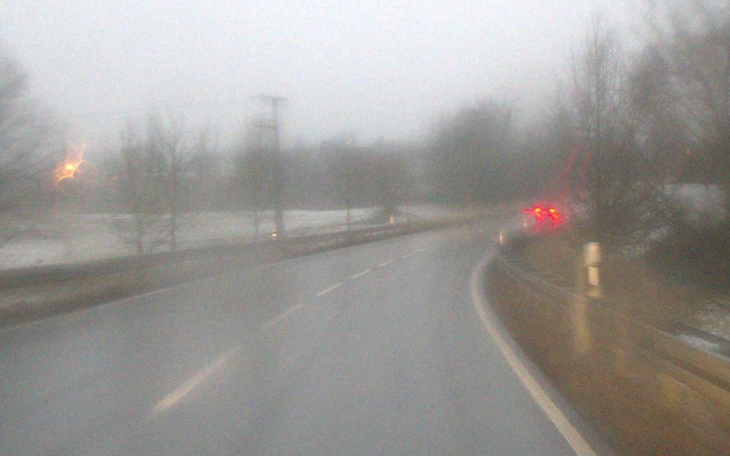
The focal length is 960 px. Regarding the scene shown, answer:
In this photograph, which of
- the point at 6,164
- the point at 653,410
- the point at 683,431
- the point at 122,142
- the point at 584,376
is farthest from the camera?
the point at 6,164

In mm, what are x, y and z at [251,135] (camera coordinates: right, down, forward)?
(-5859, -4578, 49893)

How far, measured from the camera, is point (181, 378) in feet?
28.8

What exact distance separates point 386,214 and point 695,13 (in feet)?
134

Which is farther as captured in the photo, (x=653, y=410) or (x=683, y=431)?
(x=653, y=410)

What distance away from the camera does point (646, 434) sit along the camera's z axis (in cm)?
719

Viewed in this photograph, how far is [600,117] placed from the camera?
3492 centimetres

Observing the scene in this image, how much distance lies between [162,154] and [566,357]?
2720 centimetres

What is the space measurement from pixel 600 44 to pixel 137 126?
1733 cm

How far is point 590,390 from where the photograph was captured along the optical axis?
30.2ft

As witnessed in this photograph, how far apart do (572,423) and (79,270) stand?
1181cm

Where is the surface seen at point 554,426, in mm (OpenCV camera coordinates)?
(1559, 1553, 7844)

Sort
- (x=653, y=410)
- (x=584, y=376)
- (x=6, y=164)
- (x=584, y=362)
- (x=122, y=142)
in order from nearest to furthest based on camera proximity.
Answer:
1. (x=653, y=410)
2. (x=584, y=376)
3. (x=584, y=362)
4. (x=122, y=142)
5. (x=6, y=164)

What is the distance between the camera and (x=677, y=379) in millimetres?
8037

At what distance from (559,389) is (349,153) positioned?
55.0 m

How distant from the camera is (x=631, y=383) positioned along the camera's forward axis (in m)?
9.84

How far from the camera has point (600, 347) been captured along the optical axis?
11595mm

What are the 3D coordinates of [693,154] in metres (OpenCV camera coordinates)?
(6.65, -1.42, 19.19)

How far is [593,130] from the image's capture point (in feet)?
116

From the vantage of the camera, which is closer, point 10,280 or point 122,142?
point 10,280

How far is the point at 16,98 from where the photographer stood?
53.9 metres

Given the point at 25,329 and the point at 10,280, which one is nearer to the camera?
the point at 25,329

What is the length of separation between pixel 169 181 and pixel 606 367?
27.7 meters
